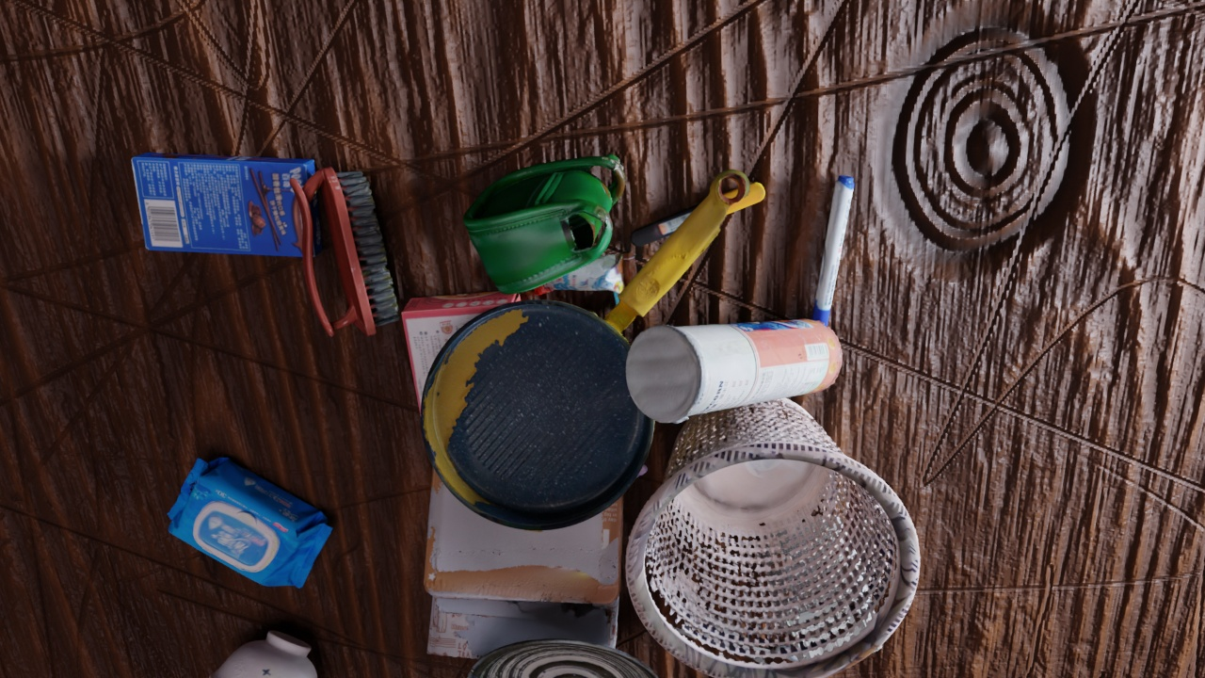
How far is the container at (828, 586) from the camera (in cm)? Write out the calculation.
Endpoints: (816, 508), (816, 661)
Actual size ≈ 14.8 cm
Apparent size = 661 − 508 = 153 px
Focal length ≈ 860 px
Distance from the camera = focal length × actual size / apparent size = 860 × 14.8 / 153 = 83.2 cm
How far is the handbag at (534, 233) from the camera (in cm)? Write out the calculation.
Endpoints: (472, 244), (624, 169)
Actual size ≈ 13.8 cm
Apparent size = √((624 − 472)² + (244 − 169)²) = 169 px
Distance from the camera = focal length × actual size / apparent size = 860 × 13.8 / 169 = 70.2 cm
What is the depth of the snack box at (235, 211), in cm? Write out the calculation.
Endpoints: (131, 164), (315, 172)
Actual size ≈ 16.5 cm
Apparent size = √((315 − 131)² + (172 − 164)²) = 184 px
Distance from the camera = focal length × actual size / apparent size = 860 × 16.5 / 184 = 77.1 cm
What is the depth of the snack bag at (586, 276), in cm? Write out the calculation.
Endpoints: (523, 293), (623, 289)
Actual size ≈ 8.9 cm
Apparent size = √((623 − 523)² + (293 − 289)²) = 100 px
Distance from the camera = focal length × actual size / apparent size = 860 × 8.9 / 100 = 76.5 cm
